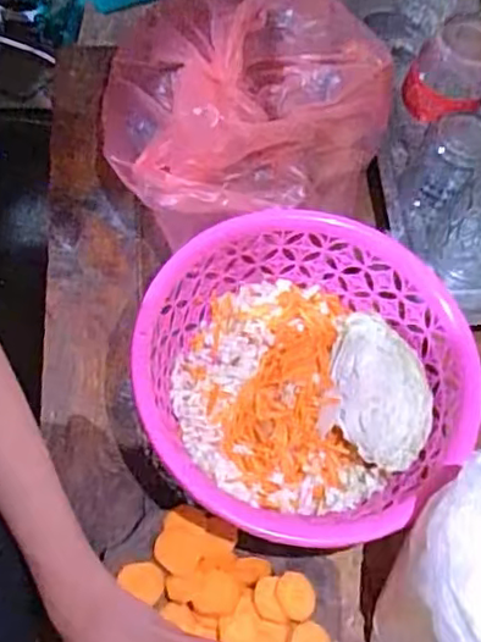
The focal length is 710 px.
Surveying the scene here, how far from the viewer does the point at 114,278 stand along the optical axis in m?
0.654

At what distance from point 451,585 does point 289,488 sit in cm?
15.7

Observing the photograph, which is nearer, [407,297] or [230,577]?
[230,577]

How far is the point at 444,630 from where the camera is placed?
448 mm

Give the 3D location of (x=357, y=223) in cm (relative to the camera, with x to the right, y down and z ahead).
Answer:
(9.7, -8.3, 60.9)

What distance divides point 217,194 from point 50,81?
106.4cm

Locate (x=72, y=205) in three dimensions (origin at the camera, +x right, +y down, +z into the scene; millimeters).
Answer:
(-170, -117, 702)

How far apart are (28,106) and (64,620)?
132.8 cm

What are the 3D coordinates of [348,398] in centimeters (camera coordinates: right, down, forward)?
(8.6, 6.2, 59.2)

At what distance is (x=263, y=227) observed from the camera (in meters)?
0.604

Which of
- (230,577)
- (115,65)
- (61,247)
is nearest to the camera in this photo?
(230,577)

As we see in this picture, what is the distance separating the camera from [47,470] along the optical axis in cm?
46.5

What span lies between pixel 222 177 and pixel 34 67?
1055 millimetres

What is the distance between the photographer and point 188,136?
57.4 cm

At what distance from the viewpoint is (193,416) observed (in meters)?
0.592

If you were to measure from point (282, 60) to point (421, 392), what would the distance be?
337 millimetres

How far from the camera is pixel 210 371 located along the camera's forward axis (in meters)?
0.615

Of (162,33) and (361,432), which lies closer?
(361,432)

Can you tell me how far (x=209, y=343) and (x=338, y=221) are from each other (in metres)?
0.153

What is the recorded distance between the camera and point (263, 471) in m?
0.572

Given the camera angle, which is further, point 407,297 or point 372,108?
point 372,108

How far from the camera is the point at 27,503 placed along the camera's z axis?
45.8 centimetres

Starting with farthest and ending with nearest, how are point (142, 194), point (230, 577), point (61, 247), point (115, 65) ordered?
point (115, 65) > point (61, 247) > point (142, 194) > point (230, 577)
